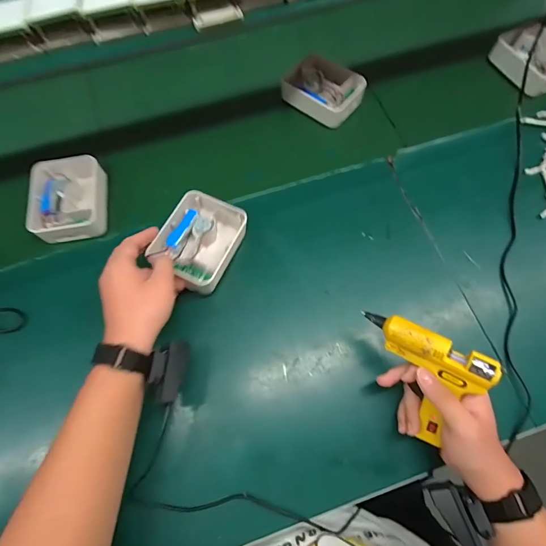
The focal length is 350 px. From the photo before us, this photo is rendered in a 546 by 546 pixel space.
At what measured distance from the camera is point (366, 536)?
40.3 centimetres

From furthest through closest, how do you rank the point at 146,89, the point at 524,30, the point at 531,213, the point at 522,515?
the point at 146,89
the point at 524,30
the point at 531,213
the point at 522,515

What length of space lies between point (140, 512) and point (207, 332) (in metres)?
0.209

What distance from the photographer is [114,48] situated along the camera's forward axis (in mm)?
710

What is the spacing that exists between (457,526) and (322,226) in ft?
1.284

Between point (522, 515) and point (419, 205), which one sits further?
point (419, 205)

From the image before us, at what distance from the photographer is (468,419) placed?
35.1 centimetres

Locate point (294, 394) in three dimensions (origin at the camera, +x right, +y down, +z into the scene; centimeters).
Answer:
(2.8, 15.8, 45.3)

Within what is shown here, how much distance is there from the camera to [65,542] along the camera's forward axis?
1.008ft

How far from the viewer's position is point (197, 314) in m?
0.477

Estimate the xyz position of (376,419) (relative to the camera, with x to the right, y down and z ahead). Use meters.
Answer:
(0.127, 0.180, 0.427)

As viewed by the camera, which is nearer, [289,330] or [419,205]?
[289,330]

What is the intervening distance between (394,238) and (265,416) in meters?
0.320

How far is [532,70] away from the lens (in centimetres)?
62.6

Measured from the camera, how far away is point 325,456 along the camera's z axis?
424 millimetres

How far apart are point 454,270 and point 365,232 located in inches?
5.52

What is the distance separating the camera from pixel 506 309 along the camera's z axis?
1.610 ft

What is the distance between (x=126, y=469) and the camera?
370 mm

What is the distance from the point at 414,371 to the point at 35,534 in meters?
0.392

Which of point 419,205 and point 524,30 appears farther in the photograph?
point 524,30

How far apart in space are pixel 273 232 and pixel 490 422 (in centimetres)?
34.7

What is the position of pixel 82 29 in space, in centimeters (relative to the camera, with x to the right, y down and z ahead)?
(-37.7, -48.1, 68.9)

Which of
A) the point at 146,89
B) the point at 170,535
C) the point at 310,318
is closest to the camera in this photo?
the point at 170,535
